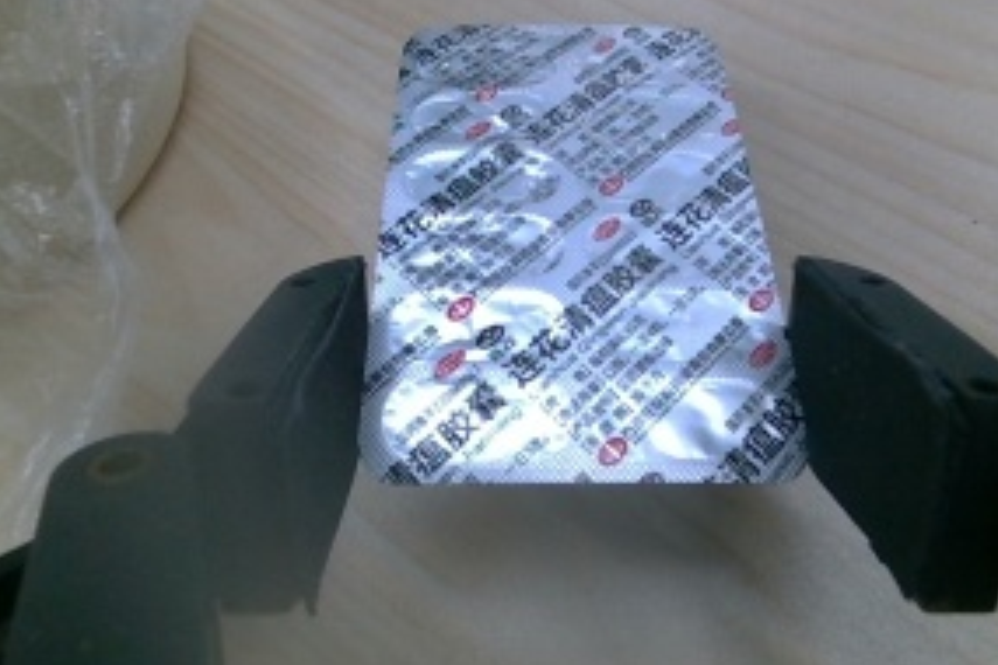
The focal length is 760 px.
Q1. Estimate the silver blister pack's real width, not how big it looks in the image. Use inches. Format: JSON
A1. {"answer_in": 1.9}

